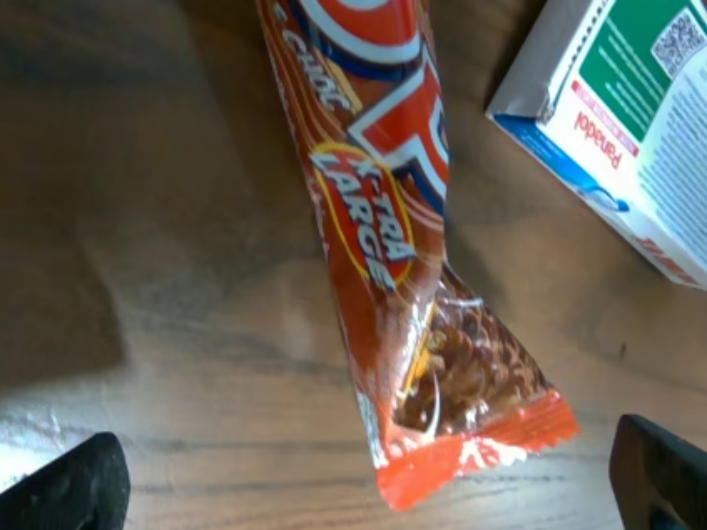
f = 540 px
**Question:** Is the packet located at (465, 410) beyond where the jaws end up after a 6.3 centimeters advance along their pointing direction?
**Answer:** no

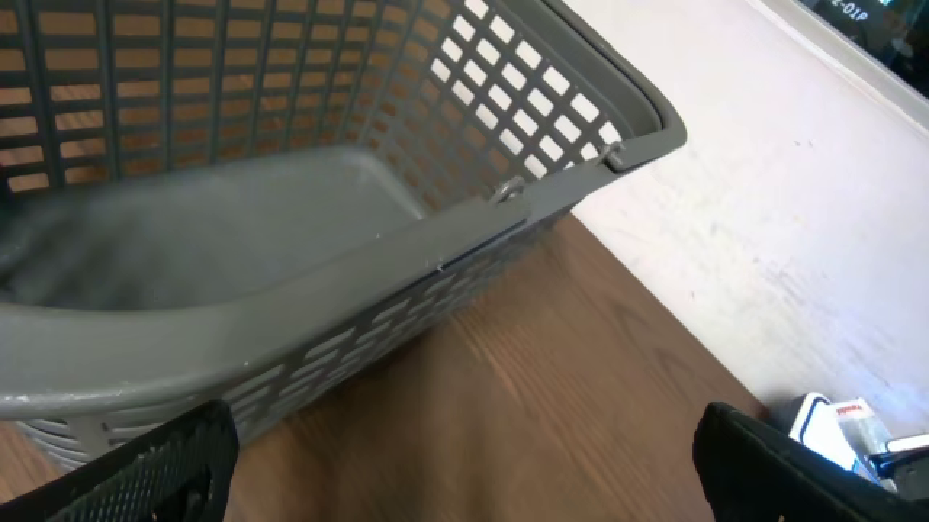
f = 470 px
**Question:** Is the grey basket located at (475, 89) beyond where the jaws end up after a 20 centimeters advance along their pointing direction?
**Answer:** yes

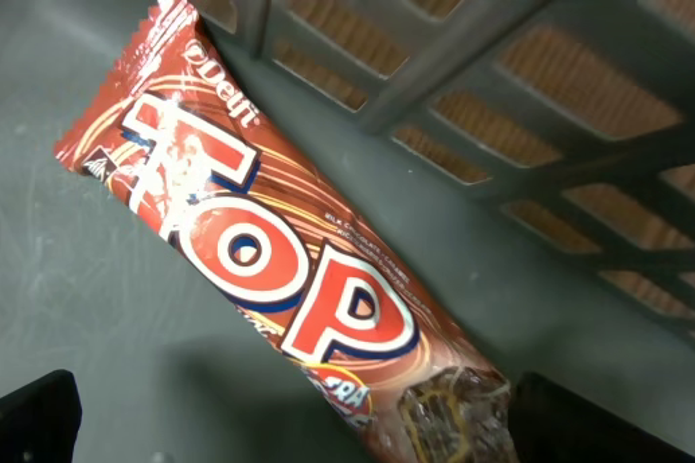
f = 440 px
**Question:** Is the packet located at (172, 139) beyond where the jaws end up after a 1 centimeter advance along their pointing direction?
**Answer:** yes

